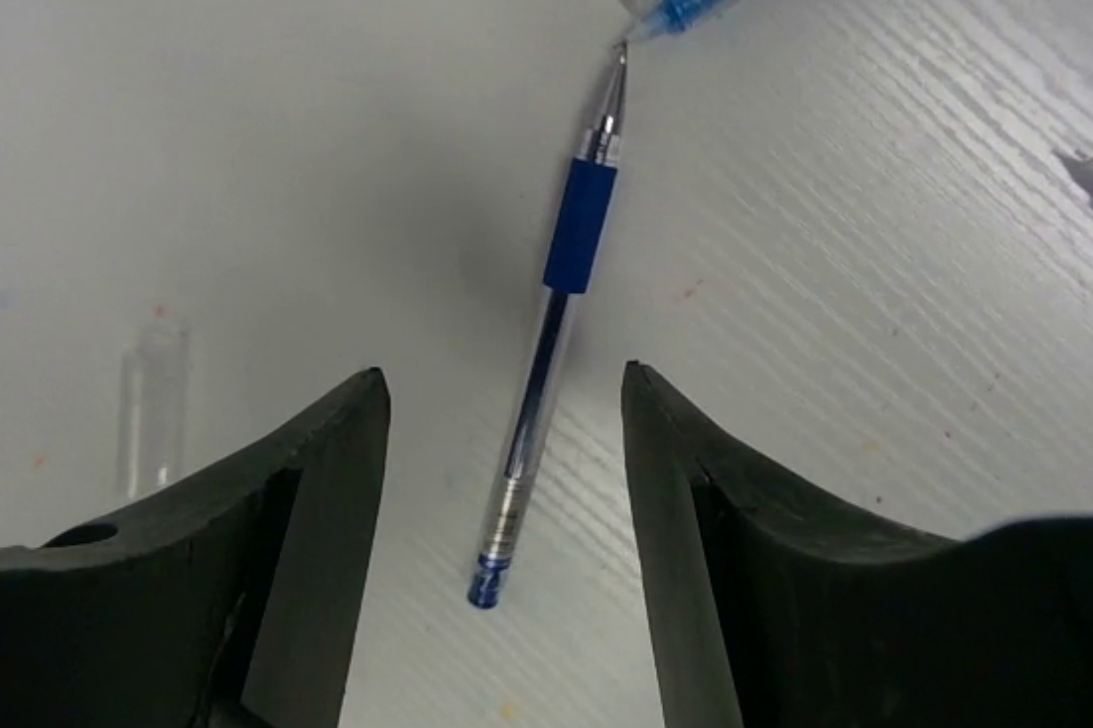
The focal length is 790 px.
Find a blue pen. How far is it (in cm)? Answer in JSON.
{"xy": [592, 177], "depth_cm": 16.8}
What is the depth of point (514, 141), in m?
0.176
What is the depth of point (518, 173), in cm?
17.7
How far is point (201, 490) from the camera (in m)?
0.089
